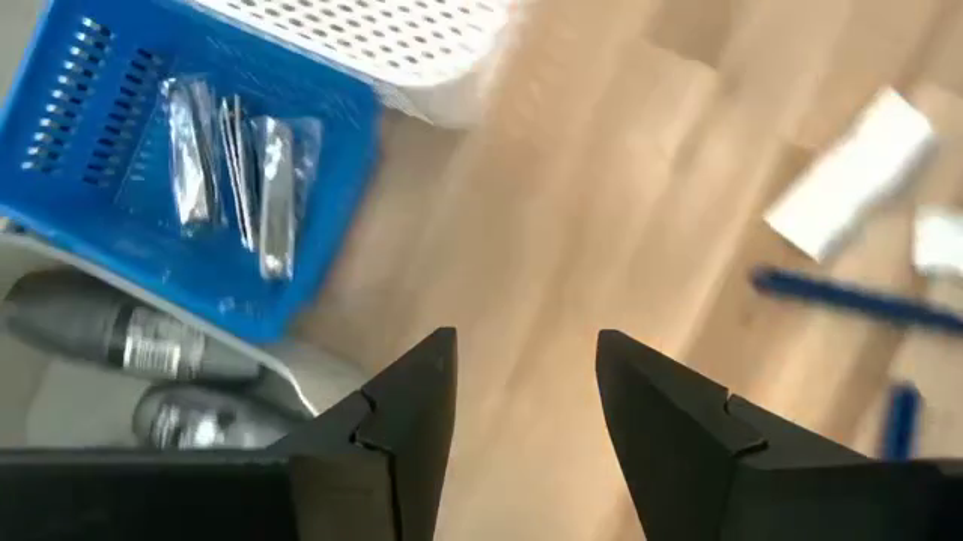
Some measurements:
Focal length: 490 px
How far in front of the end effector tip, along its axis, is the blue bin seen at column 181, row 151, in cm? 15.6
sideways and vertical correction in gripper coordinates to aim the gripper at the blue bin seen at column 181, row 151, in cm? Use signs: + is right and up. (-16.5, 3.1)
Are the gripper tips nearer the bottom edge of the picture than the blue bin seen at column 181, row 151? yes
